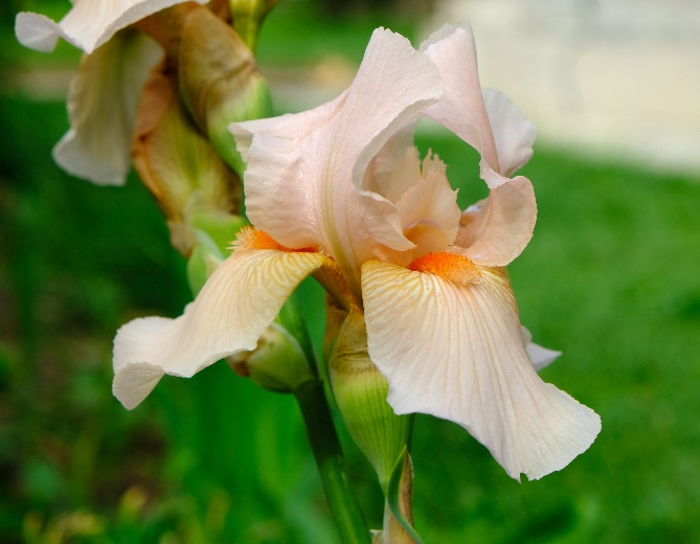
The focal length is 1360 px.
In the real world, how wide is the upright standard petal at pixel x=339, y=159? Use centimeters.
around 5.6 centimeters
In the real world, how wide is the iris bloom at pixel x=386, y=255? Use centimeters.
around 12.2 centimeters
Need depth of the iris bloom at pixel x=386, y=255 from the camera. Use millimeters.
around 370 millimeters
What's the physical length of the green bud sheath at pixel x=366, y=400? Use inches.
around 1.9 inches
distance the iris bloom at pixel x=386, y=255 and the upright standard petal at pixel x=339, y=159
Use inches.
around 1.2 inches
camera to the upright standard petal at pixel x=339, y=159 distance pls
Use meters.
around 0.359 meters
